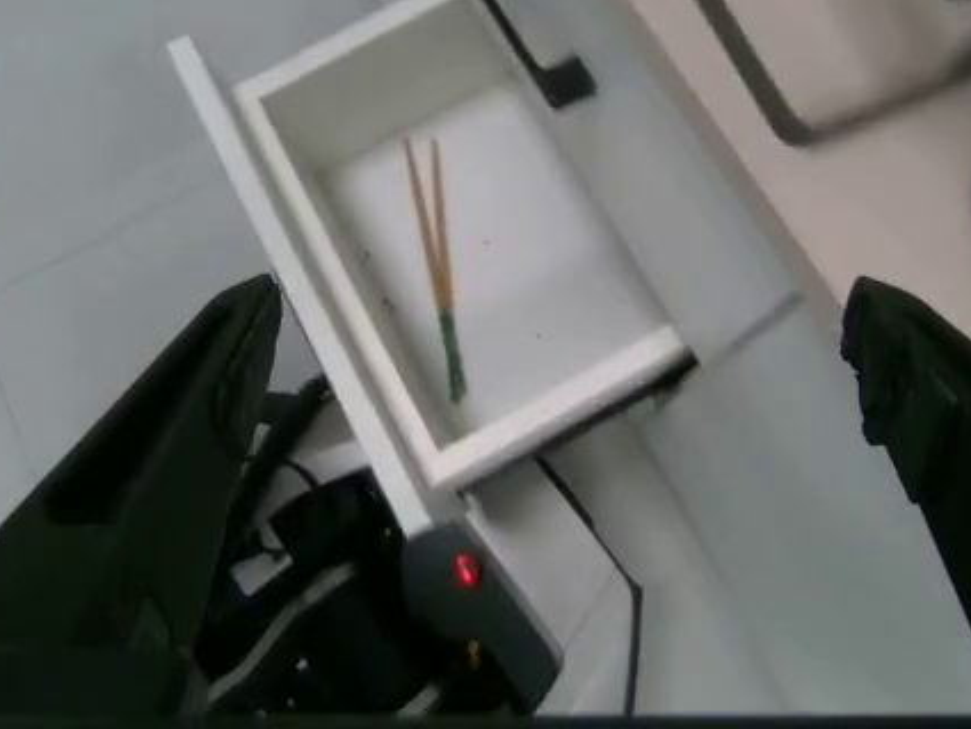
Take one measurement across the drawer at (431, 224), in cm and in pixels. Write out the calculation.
Real span ≈ 32.9 cm
Opposite edges: (331, 38), (547, 438)
Span in the image = √((547 - 331)² + (438 - 38)²) = 455 px
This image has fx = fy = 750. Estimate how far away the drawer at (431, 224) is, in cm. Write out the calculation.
Depth = focal length × real span / span in the image = 750 × 32.9 / 455 = 54.2 cm
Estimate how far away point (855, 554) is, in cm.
35.9
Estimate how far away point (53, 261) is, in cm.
106.5
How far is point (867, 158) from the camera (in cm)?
19.0
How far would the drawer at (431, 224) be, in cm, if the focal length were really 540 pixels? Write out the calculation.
Depth = focal length × real span / span in the image = 540 × 32.9 / 455 = 39.0 cm
